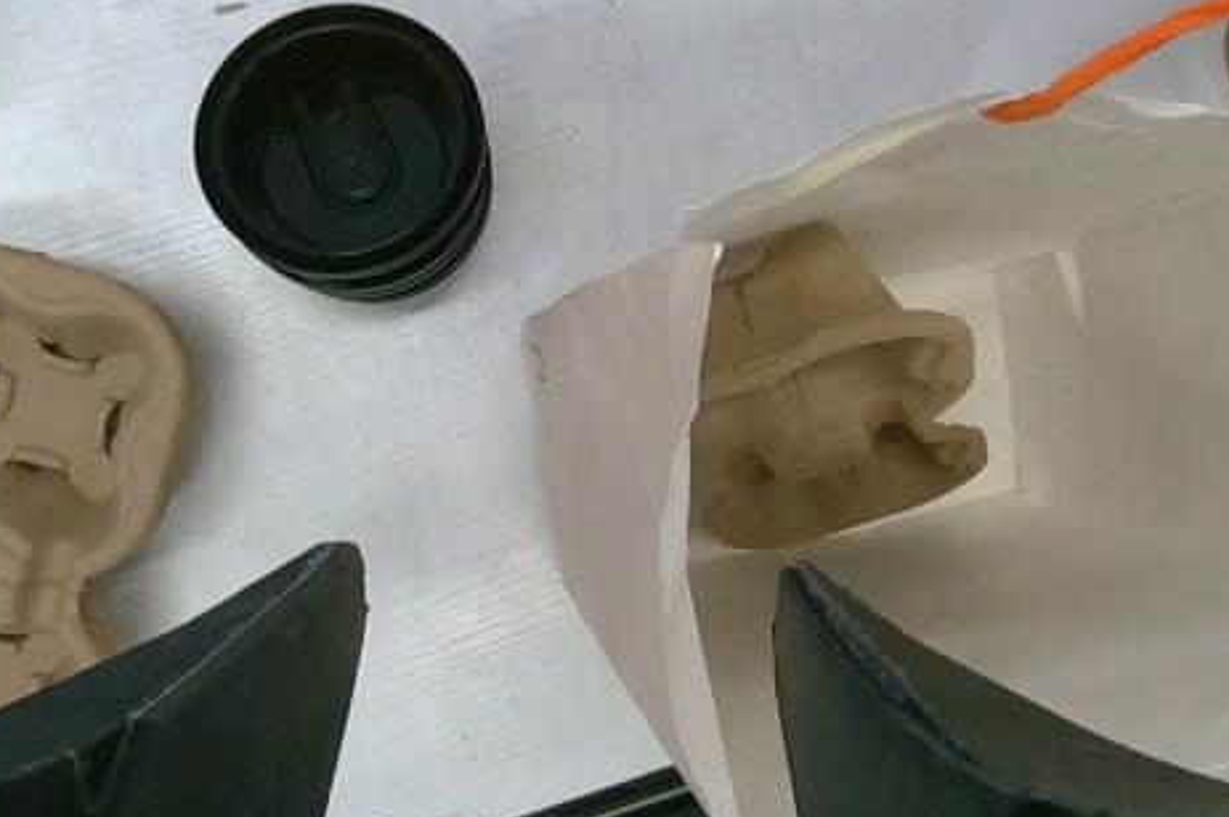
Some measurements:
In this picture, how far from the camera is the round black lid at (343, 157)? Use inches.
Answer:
Approx. 13.3 inches
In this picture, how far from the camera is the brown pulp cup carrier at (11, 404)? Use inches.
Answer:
Approx. 14.9 inches
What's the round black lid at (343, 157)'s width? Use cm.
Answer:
Approx. 9.1 centimeters
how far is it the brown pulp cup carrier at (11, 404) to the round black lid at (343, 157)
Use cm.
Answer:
Approx. 15.8 centimeters
